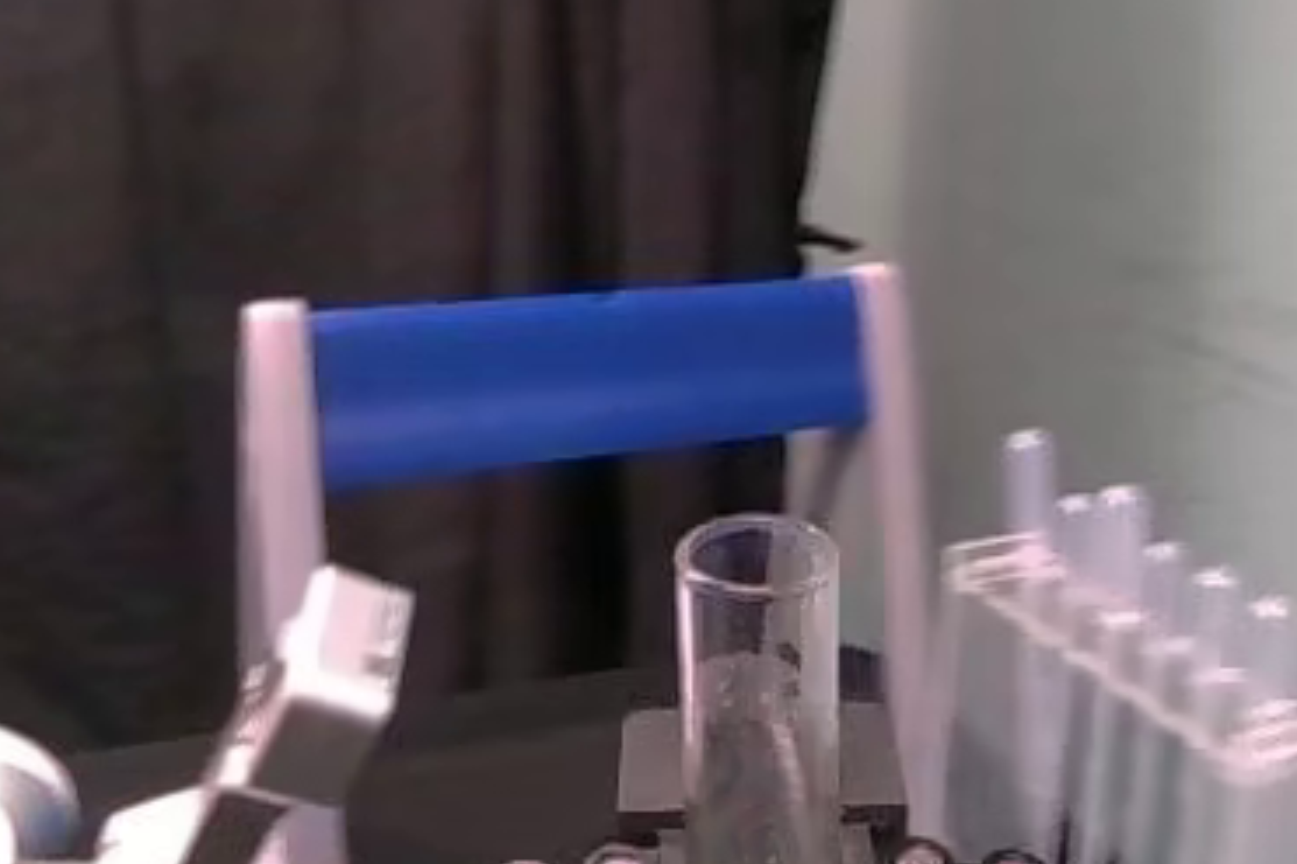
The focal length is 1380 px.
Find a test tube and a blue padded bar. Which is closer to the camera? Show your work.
Test tube: at (735, 841), depth ≈ 14.4 cm
Blue padded bar: at (508, 383), depth ≈ 58.5 cm
Comparison: 14.4 < 58.5
Closer to the camera: test tube
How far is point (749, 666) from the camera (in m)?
0.144
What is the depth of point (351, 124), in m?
1.197
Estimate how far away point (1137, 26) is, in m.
1.037
